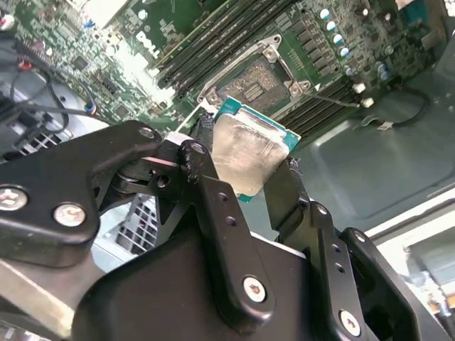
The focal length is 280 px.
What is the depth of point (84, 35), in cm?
25.9
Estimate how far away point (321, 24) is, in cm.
25.8
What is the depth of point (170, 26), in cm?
25.7
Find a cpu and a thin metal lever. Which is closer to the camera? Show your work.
Cpu: pixel (245, 153), depth ≈ 14.7 cm
Thin metal lever: pixel (333, 101), depth ≈ 29.9 cm
Depths: 14.7 < 29.9
Closer: cpu
